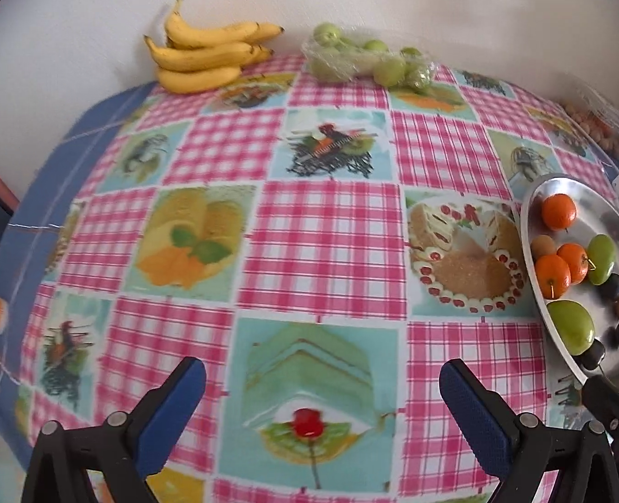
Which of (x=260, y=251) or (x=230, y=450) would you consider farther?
(x=260, y=251)

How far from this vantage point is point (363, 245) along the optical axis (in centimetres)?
21.7

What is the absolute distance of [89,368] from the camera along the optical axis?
0.180 metres

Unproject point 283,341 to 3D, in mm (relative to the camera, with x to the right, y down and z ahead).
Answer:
(-18, 61, 184)

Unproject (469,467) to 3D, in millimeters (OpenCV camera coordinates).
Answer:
(108, 143, 124)

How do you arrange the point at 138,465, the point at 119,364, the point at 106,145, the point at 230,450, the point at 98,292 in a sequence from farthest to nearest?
the point at 106,145 → the point at 98,292 → the point at 119,364 → the point at 230,450 → the point at 138,465

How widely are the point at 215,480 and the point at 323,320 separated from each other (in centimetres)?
14.0

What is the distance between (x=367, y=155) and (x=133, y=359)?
0.927 ft

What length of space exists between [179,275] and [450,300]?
217mm

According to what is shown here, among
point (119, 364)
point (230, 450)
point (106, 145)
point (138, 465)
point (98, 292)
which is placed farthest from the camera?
point (106, 145)

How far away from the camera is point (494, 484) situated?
112 millimetres

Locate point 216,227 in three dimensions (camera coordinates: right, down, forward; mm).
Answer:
(-82, -22, 238)

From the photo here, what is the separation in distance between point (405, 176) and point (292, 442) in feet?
0.786

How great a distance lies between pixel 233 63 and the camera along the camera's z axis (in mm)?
352

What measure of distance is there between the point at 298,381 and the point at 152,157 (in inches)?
12.35

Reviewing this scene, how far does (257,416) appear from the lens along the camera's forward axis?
0.159 meters

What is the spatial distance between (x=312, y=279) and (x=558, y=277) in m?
0.198

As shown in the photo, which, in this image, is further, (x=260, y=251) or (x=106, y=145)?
(x=106, y=145)

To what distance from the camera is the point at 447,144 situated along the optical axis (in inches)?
10.57

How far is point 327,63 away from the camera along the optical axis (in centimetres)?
30.1

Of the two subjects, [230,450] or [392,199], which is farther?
[392,199]

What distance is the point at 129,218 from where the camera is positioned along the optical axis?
259 millimetres

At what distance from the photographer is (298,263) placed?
0.701 feet
